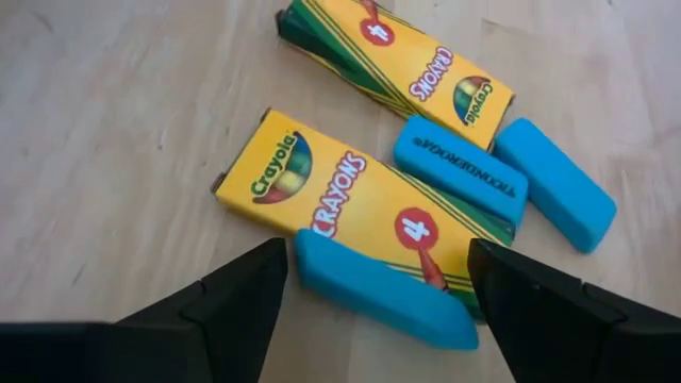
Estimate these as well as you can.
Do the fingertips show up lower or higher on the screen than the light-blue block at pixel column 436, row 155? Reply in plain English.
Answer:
In the image, the fingertips appear lower than the light-blue block at pixel column 436, row 155.
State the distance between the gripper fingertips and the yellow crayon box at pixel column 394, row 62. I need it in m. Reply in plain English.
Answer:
Straight-line range from the fingertips to the yellow crayon box at pixel column 394, row 62: 0.07 meters.
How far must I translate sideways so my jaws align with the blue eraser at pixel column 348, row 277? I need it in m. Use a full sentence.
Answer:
Centering the tool tip on the blue eraser at pixel column 348, row 277 calls for a sideways translation of 0.01 meters to the left.
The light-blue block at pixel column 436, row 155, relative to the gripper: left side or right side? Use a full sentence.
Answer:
For alignment with the light-blue block at pixel column 436, row 155, the direction of travel is right.
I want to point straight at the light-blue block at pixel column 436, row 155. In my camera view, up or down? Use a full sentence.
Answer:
Going by the hand-eye camera, the hand must shift toward the light-blue block at pixel column 436, row 155 up.
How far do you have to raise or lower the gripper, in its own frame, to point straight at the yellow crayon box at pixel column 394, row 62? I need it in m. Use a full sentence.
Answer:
The up/down offset of the yellow crayon box at pixel column 394, row 62 from the tool axis, in gripper coordinates, is 0.06 meters up.
